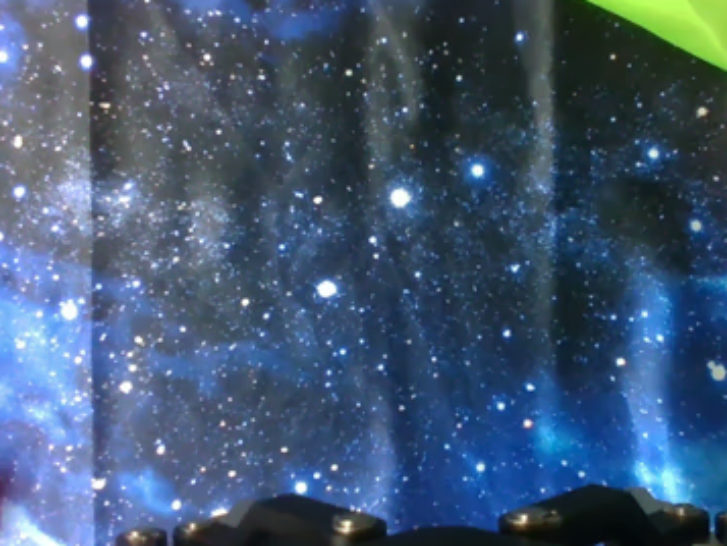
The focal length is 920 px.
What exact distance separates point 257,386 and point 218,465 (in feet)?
0.13

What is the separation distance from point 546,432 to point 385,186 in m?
0.14

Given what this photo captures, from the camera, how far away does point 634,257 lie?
1.364ft

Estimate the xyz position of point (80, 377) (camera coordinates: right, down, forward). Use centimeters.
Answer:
(-12.9, 4.8, 44.0)

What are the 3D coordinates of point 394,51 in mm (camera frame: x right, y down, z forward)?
(14, -102, 423)

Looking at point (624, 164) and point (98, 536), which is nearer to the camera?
point (624, 164)

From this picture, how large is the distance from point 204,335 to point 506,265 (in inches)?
5.62

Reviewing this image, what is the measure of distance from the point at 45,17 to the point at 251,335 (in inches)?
6.81

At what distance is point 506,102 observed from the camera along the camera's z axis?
1.375 ft

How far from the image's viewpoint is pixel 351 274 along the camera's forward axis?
1.407 feet

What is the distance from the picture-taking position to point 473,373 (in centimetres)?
42.5

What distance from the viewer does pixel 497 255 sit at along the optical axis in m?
0.42

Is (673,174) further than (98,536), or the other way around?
(98,536)

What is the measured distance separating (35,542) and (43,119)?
0.19m

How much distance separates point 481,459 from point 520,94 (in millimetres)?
170

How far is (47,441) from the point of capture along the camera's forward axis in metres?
0.44

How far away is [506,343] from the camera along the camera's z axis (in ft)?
1.39

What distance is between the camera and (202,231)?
43.4 cm

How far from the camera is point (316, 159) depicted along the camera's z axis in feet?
1.41

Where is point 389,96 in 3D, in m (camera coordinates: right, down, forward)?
(0.012, -0.082, 0.424)
